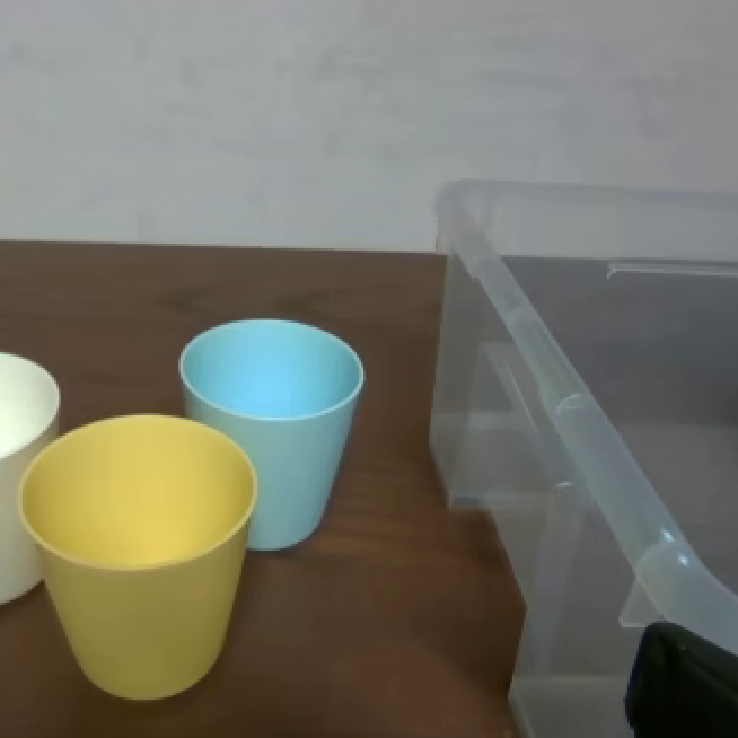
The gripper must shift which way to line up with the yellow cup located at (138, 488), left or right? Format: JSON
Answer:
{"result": "left"}
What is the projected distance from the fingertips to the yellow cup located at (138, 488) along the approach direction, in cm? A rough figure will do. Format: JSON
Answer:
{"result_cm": 17}
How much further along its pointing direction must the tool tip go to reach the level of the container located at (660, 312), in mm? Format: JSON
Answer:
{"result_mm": 288}
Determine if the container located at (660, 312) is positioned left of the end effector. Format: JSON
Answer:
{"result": false}
